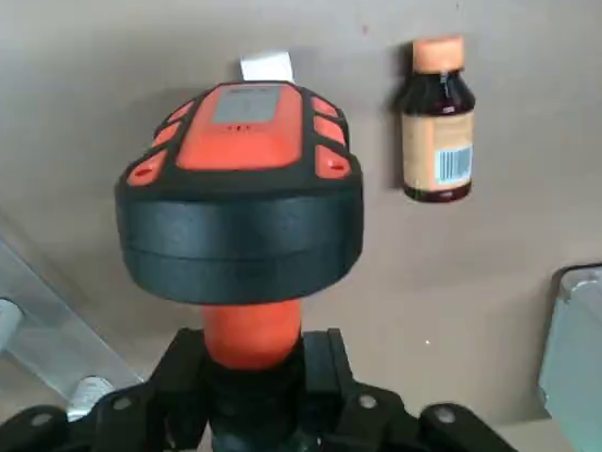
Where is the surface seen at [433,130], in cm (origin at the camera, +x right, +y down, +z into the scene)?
(8.0, -5.8, 25.5)

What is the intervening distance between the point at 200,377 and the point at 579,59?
30.9 centimetres

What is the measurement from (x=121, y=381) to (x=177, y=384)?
318mm

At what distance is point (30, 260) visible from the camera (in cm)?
31.4

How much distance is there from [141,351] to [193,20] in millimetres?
275

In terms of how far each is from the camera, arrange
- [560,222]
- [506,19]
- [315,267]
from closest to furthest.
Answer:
[315,267], [506,19], [560,222]

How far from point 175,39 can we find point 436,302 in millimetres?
291

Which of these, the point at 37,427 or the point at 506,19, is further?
the point at 506,19

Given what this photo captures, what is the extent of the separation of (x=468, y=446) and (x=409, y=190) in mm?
214

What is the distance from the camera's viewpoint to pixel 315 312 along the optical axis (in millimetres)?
365

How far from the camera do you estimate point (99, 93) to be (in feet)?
0.856

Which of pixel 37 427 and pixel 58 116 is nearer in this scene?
pixel 37 427

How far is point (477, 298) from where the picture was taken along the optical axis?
37.3cm

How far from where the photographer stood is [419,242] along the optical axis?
0.340m

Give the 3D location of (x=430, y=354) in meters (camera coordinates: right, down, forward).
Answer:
(0.122, 0.121, 0.402)

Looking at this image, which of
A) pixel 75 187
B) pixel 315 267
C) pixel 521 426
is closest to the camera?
pixel 315 267

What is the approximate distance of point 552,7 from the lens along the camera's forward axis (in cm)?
26.3

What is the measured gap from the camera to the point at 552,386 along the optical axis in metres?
0.401

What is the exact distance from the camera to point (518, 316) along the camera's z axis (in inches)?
15.29

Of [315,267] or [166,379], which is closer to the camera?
[315,267]

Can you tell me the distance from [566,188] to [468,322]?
140 mm

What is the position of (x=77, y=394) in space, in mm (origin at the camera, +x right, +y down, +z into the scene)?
(-196, 148, 361)

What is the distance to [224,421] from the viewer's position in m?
0.118
